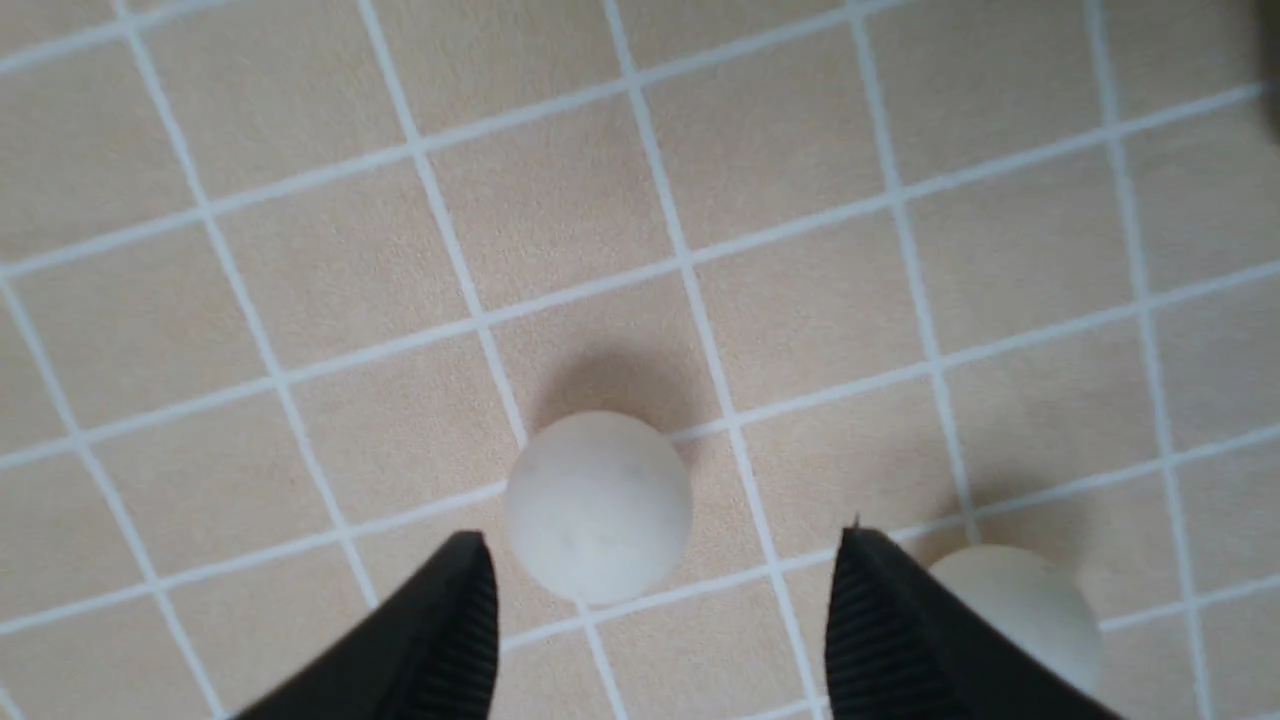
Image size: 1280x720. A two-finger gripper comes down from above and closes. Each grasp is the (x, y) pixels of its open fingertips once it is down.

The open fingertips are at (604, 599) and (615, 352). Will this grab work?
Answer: Yes

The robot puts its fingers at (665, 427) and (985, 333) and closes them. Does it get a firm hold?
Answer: No

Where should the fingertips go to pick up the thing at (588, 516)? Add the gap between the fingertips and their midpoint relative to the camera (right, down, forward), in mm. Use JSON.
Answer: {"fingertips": [[466, 473], [735, 486]], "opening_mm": 59, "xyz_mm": [-9, 24, 200]}

